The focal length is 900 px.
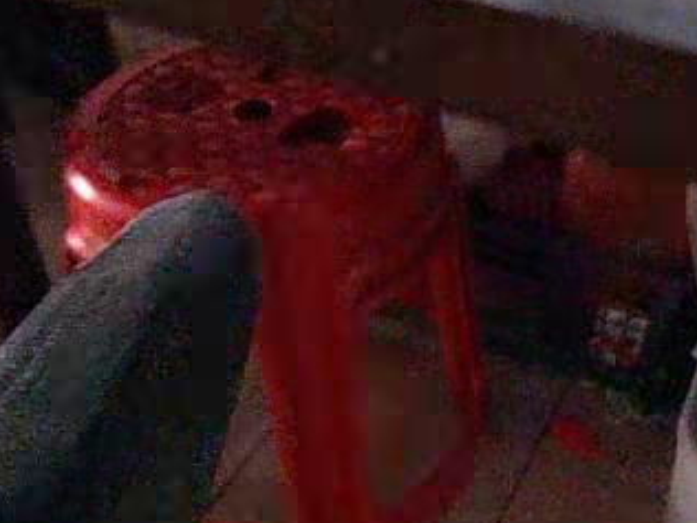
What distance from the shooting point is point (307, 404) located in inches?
25.38

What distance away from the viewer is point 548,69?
316mm

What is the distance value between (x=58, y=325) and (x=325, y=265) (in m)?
0.513

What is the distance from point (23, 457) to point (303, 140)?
592 millimetres

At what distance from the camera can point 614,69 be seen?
29.8 centimetres

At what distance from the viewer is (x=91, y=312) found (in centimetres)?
7.6

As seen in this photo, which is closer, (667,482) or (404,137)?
(404,137)

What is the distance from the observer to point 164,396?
78 millimetres

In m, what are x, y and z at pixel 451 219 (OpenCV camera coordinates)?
(0.083, -0.034, 0.718)

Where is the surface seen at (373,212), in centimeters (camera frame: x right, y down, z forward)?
(1.8, -3.4, 61.3)

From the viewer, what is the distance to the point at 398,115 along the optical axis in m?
0.659

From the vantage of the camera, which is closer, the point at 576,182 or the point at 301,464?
the point at 301,464

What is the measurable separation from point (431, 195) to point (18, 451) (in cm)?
61.5

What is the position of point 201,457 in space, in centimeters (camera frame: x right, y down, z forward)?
(-1.3, 1.8, 8.8)

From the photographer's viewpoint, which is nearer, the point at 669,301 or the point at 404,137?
the point at 404,137

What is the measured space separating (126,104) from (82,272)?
63.9cm

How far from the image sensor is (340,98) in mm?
681

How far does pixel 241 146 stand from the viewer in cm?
64.0

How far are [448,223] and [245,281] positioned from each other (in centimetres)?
62.1

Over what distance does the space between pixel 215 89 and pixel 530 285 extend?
0.442 metres

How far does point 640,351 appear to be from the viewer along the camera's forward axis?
3.098 feet
